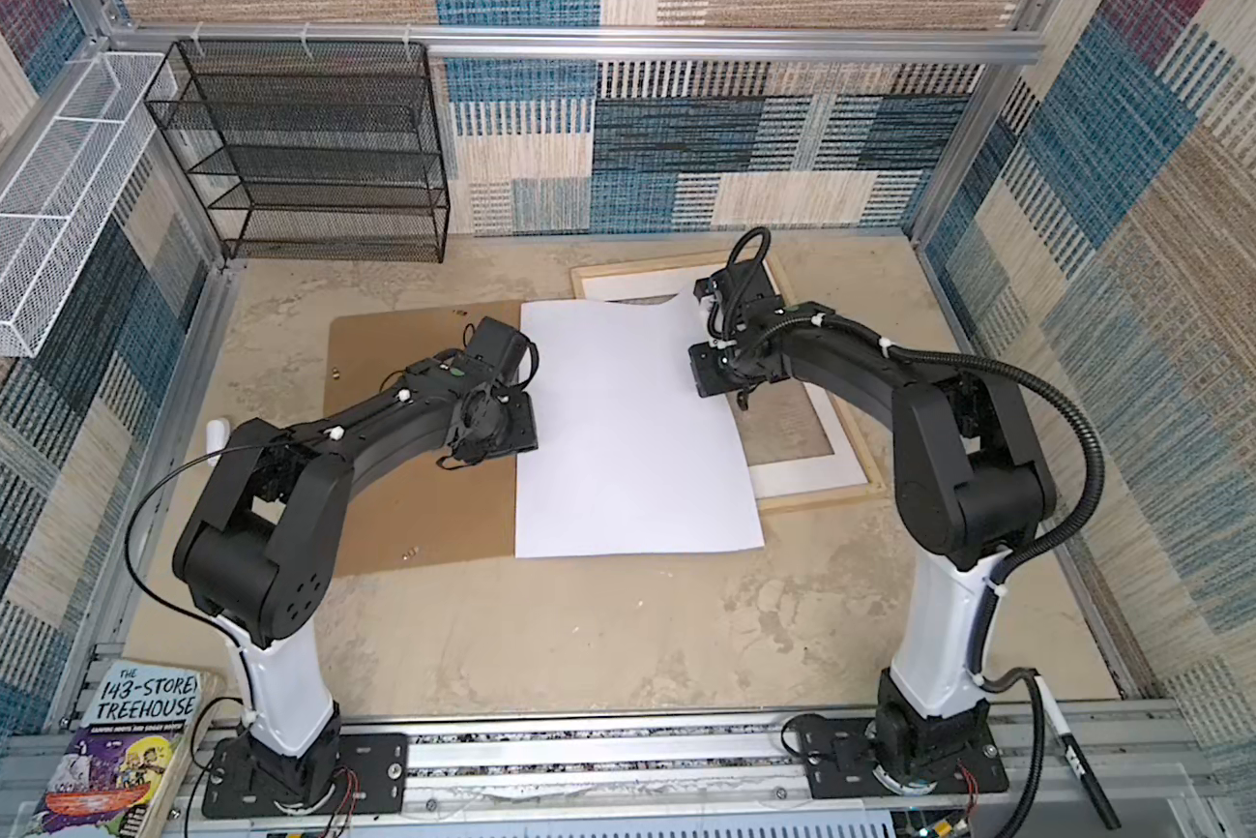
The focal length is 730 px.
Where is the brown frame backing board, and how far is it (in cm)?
(372, 343), 113.1 cm
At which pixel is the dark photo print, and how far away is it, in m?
(628, 460), 0.957 m
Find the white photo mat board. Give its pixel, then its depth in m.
(774, 479), 0.971 m
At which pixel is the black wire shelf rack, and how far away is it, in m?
(298, 149), 1.126 m
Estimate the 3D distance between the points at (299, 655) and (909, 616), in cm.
51.6
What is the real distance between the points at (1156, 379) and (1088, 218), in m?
0.211
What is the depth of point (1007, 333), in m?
1.055
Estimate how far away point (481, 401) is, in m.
0.711
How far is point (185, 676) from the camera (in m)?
0.783
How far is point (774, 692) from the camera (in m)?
0.799
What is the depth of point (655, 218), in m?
1.260
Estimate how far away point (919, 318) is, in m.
1.143
